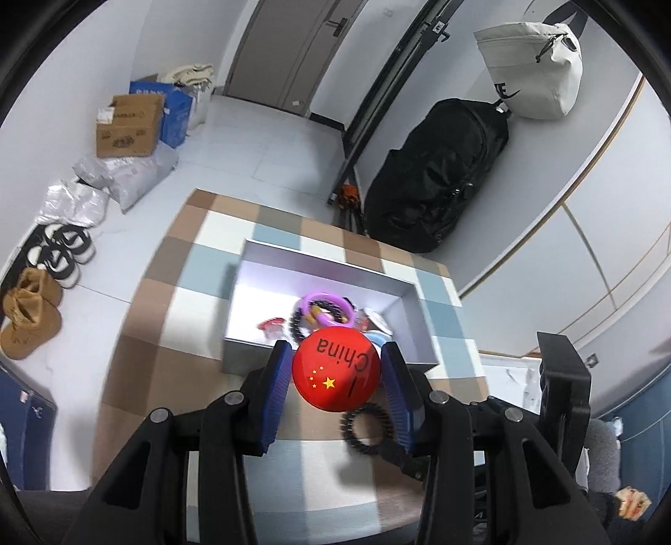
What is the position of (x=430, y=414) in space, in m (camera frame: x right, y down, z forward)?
(0.030, 0.040, 0.069)

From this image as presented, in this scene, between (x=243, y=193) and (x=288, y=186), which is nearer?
(x=243, y=193)

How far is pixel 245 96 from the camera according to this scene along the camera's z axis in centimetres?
180.3

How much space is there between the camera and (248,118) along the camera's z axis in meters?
1.567

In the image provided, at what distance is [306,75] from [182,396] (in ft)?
8.139

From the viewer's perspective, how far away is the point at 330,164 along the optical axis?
154.3cm

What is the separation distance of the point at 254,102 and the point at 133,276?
82.39 inches

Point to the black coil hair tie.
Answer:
(365, 428)

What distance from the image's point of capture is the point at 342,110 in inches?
78.83

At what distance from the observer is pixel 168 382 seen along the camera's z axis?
0.162 metres

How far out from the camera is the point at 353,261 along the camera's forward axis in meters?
0.354

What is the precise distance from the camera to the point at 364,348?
118 mm

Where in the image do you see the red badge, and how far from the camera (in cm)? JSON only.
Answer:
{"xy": [336, 370], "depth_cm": 11.3}

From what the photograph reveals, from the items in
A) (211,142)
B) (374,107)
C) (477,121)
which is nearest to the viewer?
(477,121)

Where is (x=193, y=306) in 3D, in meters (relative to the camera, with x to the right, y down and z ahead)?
(-0.129, 0.019, 0.211)

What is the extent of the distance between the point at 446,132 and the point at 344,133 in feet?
6.555

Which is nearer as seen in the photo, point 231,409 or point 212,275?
point 231,409

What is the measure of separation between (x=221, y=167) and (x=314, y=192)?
48.5 centimetres

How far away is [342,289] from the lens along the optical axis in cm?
26.6
